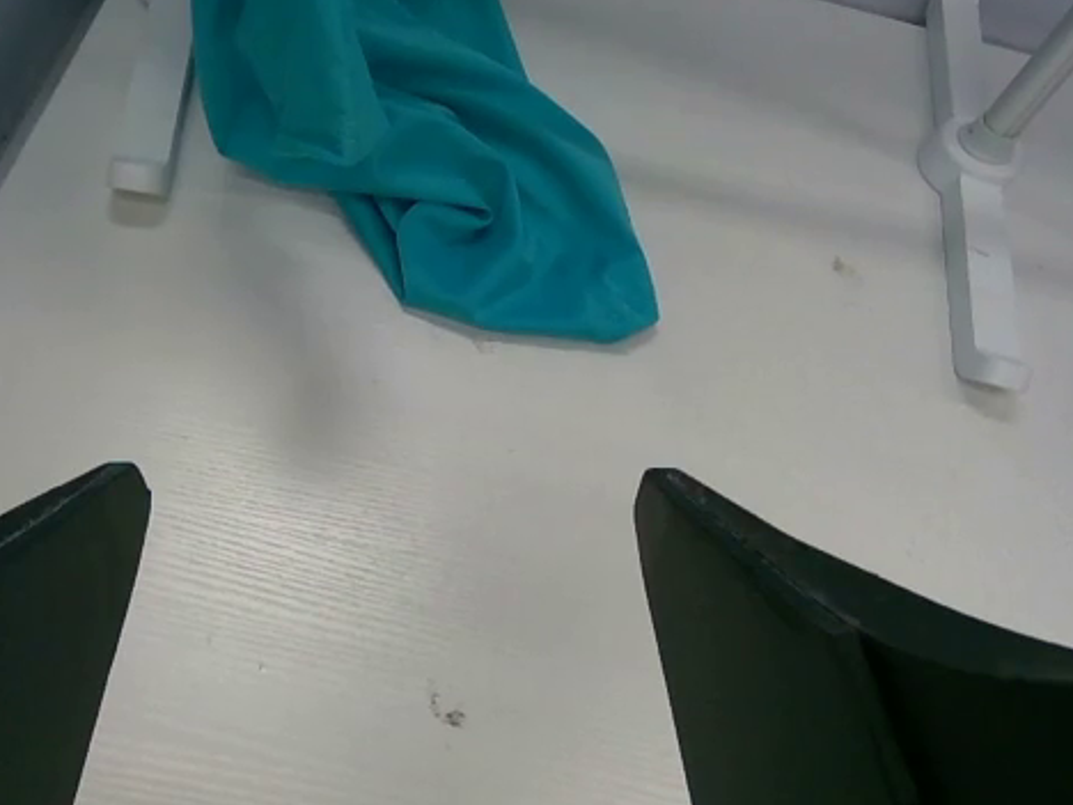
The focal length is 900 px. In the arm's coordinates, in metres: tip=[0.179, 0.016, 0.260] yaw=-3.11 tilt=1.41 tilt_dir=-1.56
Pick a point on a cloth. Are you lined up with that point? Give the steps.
Cloth: pixel (361, 74)
Where the gripper would land if lowered vertically: (316, 729)
Error right in the picture ≈ -0.004 m
Error up in the picture ≈ 0.189 m
Picture right, in the arm's axes = (cos(yaw), sin(yaw)) = (cos(-3.11), sin(-3.11)) = (-1.000, -0.032)
Picture up, in the arm's axes = (-sin(yaw), cos(yaw)) = (0.032, -1.000)
Move = error right × picture right + error up × picture up = -0.004 × (-1.000, -0.032) + 0.189 × (0.032, -1.000) = (0.010, -0.189) m
Target = tip + move = (0.179, 0.016) + (0.010, -0.189) = (0.189, -0.173) m
Distance to move = √(0.010² + (-0.189)²) = 0.189 m
Lined up (within 0.02 m)? 0.189 ≥ 0.02, so no
